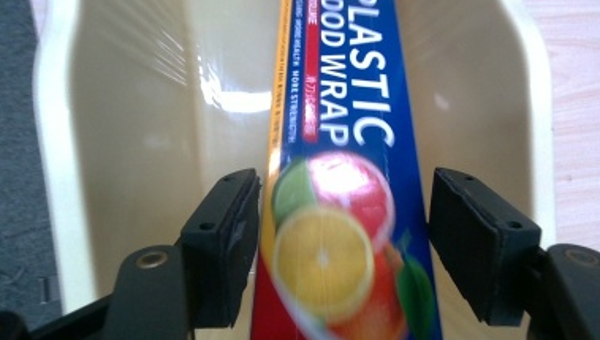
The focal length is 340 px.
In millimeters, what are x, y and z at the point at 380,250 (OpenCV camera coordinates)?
(22, 22, 93)

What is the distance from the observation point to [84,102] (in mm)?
112

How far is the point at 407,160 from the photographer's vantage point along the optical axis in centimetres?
10.8

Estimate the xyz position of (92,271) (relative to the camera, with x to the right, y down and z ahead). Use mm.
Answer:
(-63, 31, 107)

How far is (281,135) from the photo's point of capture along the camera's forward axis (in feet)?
0.358

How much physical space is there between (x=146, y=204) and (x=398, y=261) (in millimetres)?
111

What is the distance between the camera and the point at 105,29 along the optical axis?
13.0 centimetres

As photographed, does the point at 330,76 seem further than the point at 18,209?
No

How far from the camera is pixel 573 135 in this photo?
0.289 m

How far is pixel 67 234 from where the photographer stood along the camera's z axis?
104 mm

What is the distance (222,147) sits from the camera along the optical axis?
25.6cm

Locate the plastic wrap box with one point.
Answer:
[336, 220]

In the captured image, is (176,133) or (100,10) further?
(176,133)

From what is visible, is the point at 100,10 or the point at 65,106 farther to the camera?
the point at 100,10

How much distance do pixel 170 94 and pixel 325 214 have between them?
0.146m

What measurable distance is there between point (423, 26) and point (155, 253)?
17.7 centimetres

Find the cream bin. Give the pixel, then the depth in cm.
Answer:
[62, 163], 10.3 cm

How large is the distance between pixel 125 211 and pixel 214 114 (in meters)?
0.134

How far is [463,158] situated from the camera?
0.509 ft
